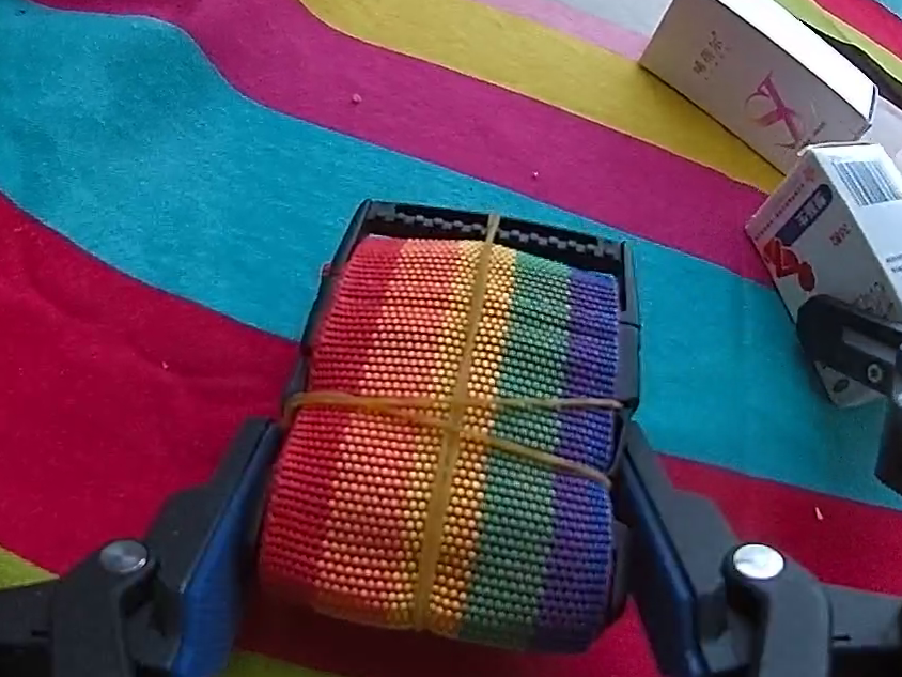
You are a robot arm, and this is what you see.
Q: The rainbow strap width? Reply in plain English.
A: The real-world width of the rainbow strap is close to 0.049 m.
Q: How far away does the rainbow strap sit from the point where this was shot? Reply in plain English.
A: From where the picture was taken, the rainbow strap is about 0.086 m away.
